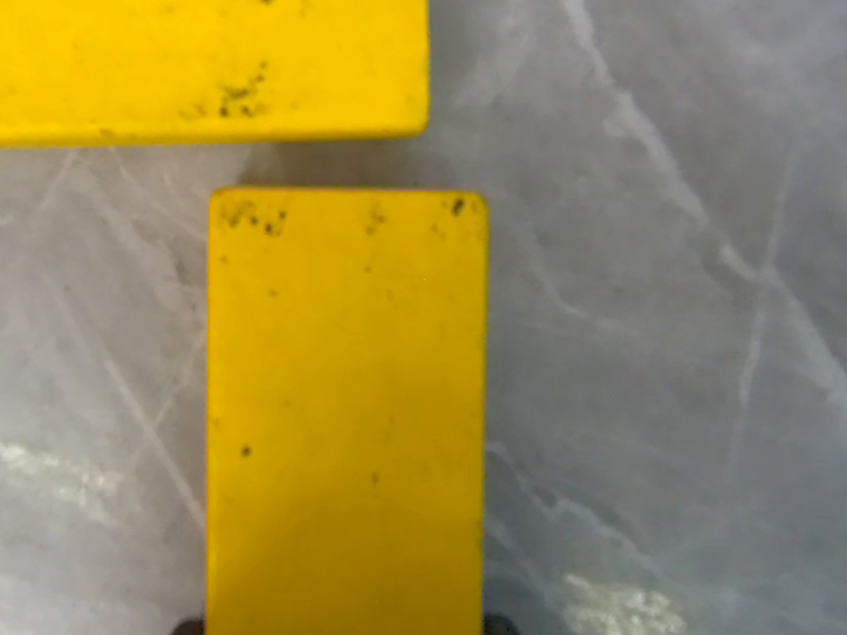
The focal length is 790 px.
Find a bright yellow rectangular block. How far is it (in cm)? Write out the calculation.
Location: (347, 274)
Edge pixels: (208, 559), (480, 562)
Span in pixels = sqrt((480 - 208)^2 + (562 - 559)^2) = 272 px
Physical span: about 2.9 cm
Distance from the camera = focal length * physical span / span in pixels = 790 * 2.9 / 272 = 8.4 cm
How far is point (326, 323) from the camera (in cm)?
8.3
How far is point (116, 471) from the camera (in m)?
0.098
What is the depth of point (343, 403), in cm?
8.3
